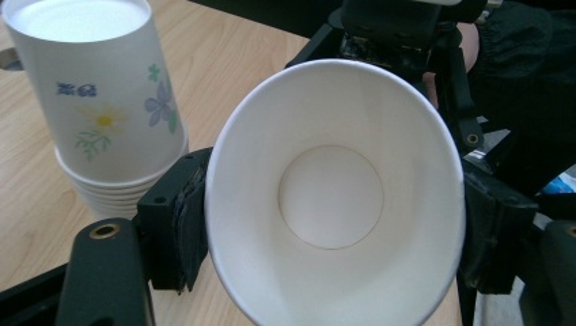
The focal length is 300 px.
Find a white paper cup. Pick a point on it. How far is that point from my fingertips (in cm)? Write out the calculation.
Where the fingertips would meet: at (313, 182), depth ≈ 11.4 cm
White paper cup: at (88, 49), depth ≈ 11.5 cm
Forward = object depth - fingertip depth = 11.5 - 11.4 = 0.1 cm
Right of the fingertips ≈ -8.8 cm
Down from the fingertips ≈ -5.2 cm
Total distance = √(forward² + right² + down²) = √(0.1² + (-8.8)² + (-5.2)²) = 10.2 cm
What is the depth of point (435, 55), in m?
0.162
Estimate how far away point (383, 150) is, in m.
0.107
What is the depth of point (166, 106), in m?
0.156
